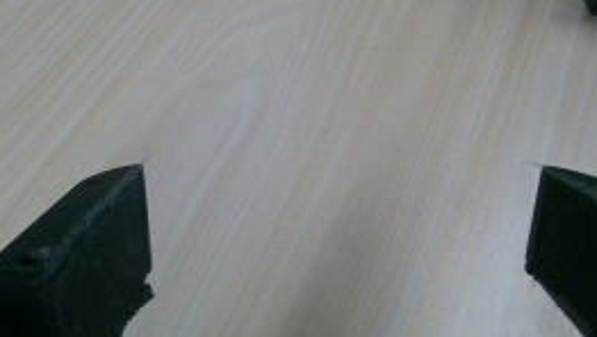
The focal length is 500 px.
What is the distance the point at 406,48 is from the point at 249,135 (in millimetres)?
86

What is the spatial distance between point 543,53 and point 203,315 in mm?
190

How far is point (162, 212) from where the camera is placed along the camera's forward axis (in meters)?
0.19

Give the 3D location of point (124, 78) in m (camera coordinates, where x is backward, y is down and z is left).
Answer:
(-0.218, -0.040, 0.077)

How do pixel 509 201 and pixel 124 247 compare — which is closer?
pixel 124 247

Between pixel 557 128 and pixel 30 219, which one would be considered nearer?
pixel 30 219

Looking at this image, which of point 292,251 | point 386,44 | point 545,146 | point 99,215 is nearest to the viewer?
point 99,215

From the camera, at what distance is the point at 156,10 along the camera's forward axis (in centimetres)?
23.6

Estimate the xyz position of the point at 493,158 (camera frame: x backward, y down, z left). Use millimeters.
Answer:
(-205, -4, -81)

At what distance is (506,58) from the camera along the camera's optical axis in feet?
0.75

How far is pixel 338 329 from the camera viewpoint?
17.4 cm

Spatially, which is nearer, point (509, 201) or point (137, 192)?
point (137, 192)

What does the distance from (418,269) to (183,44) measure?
14.3 cm

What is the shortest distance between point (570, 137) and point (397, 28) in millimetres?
91

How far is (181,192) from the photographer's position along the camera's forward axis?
0.20 metres

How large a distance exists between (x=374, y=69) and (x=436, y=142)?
0.04 metres

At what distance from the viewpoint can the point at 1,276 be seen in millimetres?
63

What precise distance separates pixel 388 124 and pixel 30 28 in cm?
17.1

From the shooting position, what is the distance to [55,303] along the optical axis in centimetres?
6.5

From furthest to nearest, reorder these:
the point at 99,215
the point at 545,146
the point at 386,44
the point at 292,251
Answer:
1. the point at 386,44
2. the point at 545,146
3. the point at 292,251
4. the point at 99,215

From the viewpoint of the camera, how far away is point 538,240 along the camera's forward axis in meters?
0.09

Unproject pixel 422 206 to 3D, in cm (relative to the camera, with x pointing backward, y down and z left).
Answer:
(-19.5, 1.5, -4.9)

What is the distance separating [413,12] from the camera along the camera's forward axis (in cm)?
24.0
